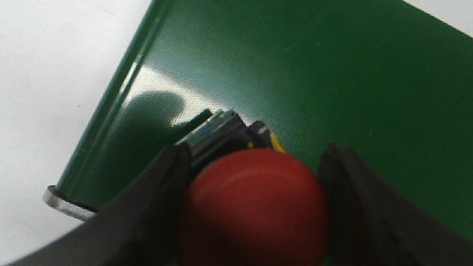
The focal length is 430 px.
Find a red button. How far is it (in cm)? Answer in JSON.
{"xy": [254, 226], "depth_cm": 10.5}
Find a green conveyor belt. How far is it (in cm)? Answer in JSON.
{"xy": [370, 97], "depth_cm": 21.4}
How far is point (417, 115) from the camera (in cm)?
21.9
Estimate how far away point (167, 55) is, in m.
0.193
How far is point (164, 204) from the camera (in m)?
0.097
